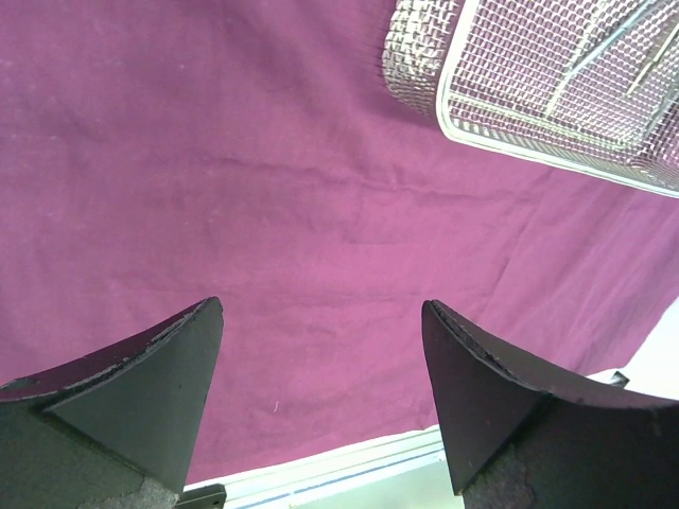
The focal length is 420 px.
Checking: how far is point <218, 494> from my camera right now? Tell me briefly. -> About 39.3 cm from the camera.
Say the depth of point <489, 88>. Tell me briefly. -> About 29.1 cm from the camera.
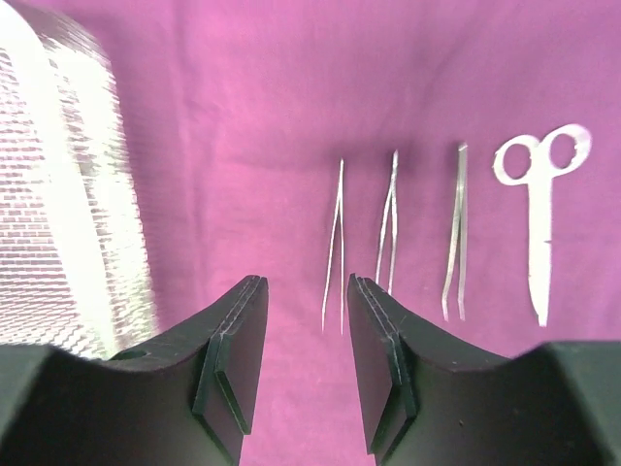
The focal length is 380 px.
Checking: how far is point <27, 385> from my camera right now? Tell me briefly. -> About 3.1 cm from the camera.
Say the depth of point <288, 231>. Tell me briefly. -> About 24.4 cm from the camera.
